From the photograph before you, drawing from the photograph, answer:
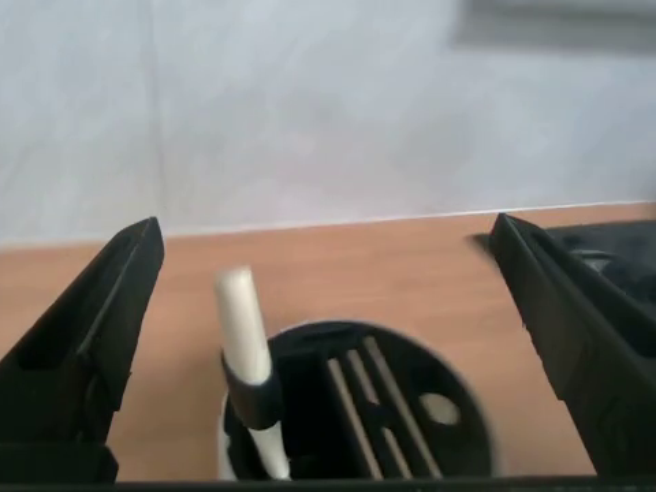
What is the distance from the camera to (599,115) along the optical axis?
2.982ft

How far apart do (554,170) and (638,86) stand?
0.208 meters

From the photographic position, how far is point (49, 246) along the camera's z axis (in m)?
0.602

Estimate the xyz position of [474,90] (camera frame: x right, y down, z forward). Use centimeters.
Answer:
(24.5, -26.1, 76.8)

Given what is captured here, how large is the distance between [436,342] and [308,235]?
0.274 meters

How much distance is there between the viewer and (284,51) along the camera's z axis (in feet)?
2.042

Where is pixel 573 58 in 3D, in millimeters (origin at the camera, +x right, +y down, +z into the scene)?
(423, -325, 800)

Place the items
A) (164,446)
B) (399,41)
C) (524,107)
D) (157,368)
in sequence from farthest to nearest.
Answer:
1. (524,107)
2. (399,41)
3. (157,368)
4. (164,446)

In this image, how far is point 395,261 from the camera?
0.721 metres

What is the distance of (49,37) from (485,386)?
2.193 ft

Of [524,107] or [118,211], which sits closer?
[118,211]

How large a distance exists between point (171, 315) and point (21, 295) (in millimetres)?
184

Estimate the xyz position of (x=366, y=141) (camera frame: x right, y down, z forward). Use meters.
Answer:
(0.064, -0.174, 0.753)

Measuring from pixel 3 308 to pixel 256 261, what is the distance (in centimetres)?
32.0

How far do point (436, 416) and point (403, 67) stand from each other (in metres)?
0.588

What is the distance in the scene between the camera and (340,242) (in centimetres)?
73.9

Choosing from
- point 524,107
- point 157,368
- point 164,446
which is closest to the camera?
point 164,446

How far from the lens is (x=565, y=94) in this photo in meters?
0.844

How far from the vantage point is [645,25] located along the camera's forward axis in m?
0.776

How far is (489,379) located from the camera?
1.769ft

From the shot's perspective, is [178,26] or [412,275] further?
[412,275]

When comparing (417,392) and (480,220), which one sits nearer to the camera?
(417,392)

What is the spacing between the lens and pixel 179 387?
1.463 ft
